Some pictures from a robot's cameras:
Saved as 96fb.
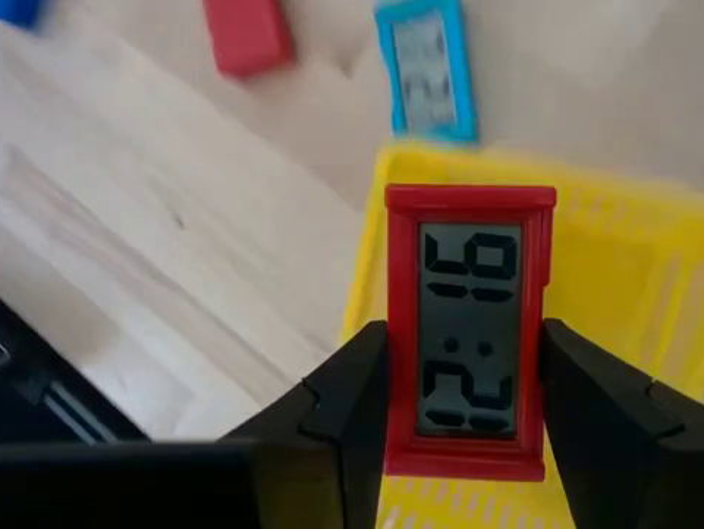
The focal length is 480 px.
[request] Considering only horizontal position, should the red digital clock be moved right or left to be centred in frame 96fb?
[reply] left
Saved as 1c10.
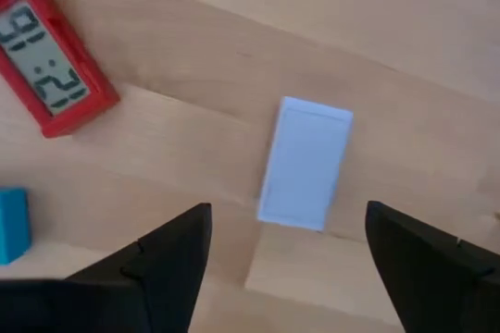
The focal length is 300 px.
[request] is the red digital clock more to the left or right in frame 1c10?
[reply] left
